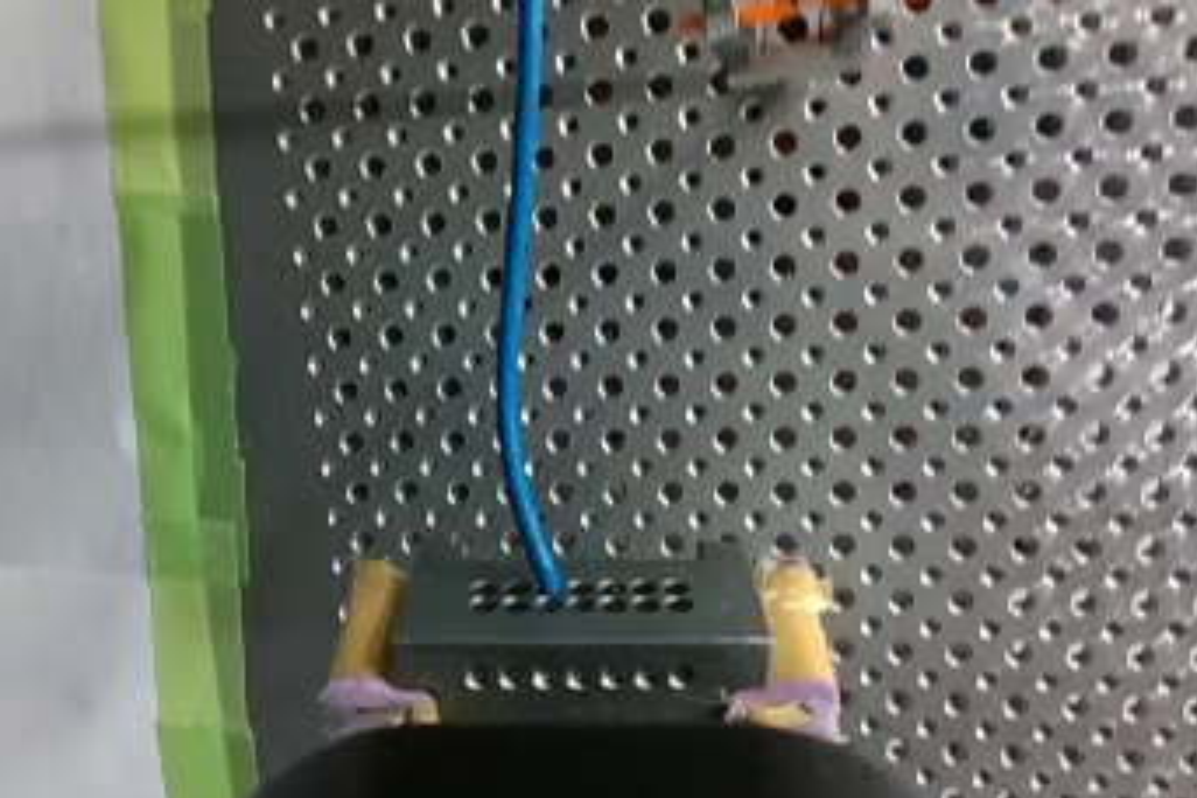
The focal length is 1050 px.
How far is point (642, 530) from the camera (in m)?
0.373
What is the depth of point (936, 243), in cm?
32.8
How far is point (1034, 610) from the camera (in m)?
0.358
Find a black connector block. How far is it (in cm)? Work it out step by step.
Location: (579, 659)
Opposite edges: (393, 635), (764, 635)
Apparent size = 764 - 393 = 371 px
True size ≈ 3.6 cm
Depth = focal length × true size / apparent size = 1050 × 3.6 / 371 = 10.2 cm
